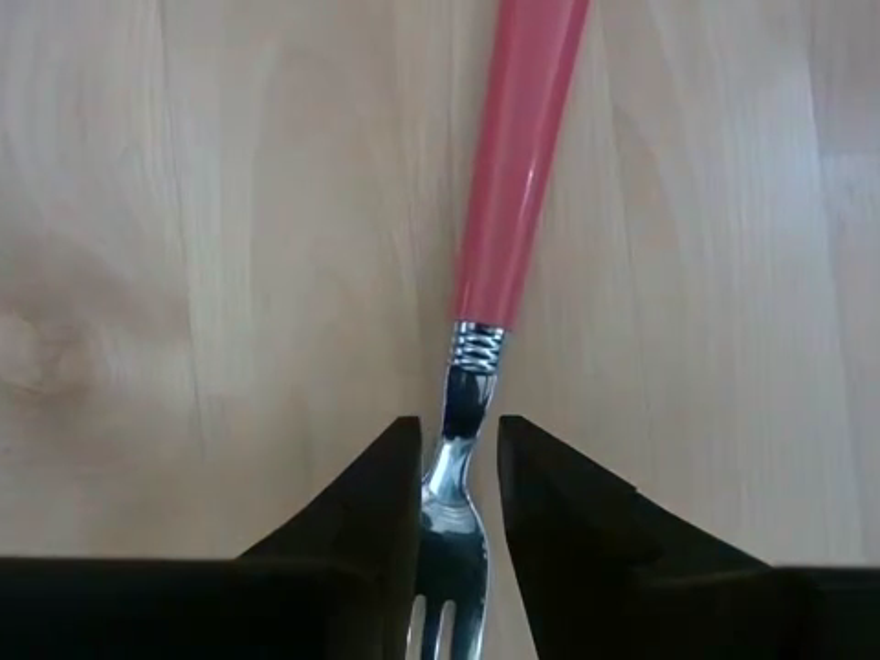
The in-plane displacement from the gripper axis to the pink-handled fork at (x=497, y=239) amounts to 1 cm to the right and 3 cm up.
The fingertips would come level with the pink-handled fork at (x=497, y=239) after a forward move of 2 cm.
